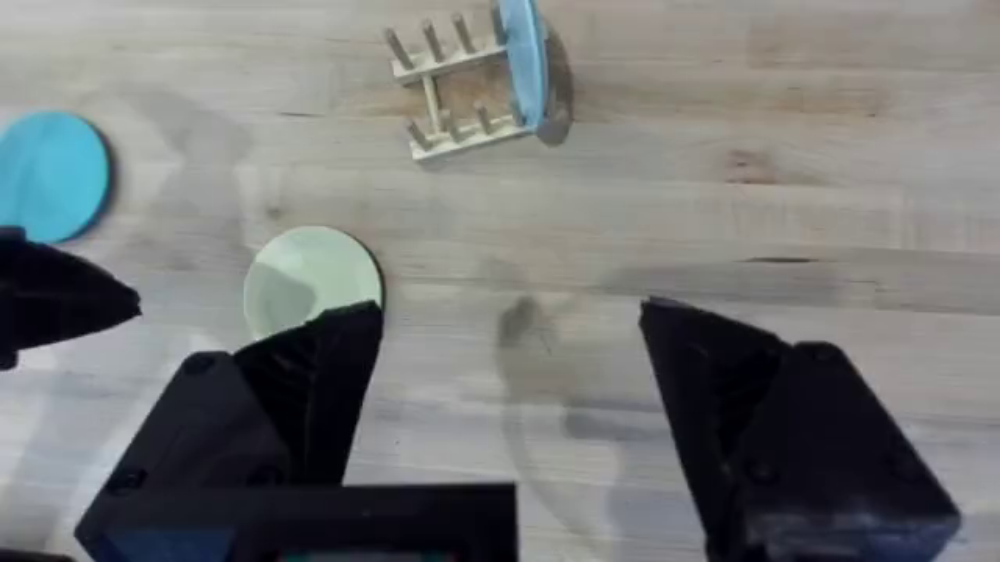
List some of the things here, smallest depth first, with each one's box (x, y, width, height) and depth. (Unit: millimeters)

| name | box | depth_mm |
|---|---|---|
| blue plate | [500, 0, 48, 131] | 358 |
| pale green plate | [244, 226, 139, 113] | 469 |
| blue plate | [0, 112, 109, 132] | 490 |

